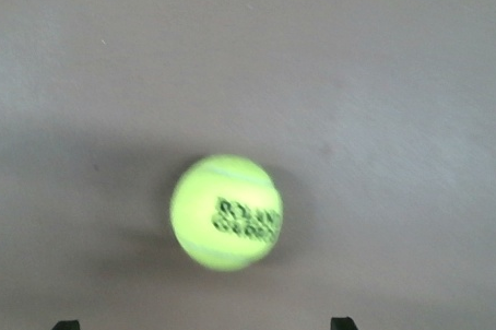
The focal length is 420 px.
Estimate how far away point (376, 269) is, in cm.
29.0
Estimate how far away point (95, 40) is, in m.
0.295
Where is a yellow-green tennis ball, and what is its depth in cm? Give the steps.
Position in the image: (225, 201)
Edge pixels: (226, 155), (226, 270)
Apparent span = 270 - 155 = 115 px
True span ~ 6.8 cm
Distance = focal length * true span / apparent span = 420 * 6.8 / 115 = 24.8 cm
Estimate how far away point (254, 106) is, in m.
0.290
